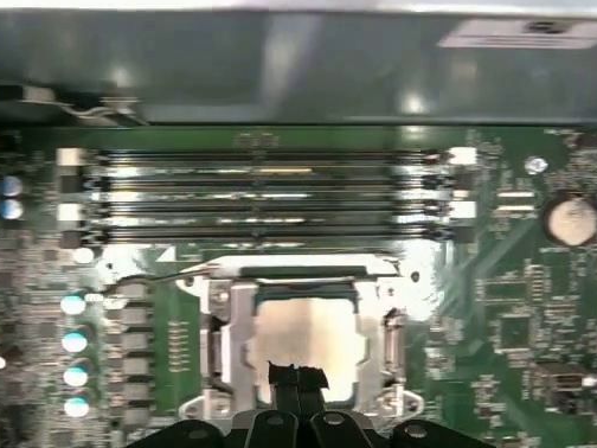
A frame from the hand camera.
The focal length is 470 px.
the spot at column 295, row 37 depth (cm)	9
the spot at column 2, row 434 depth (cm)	18
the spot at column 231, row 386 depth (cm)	19
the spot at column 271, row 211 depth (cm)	19
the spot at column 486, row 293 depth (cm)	21
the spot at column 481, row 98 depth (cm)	15
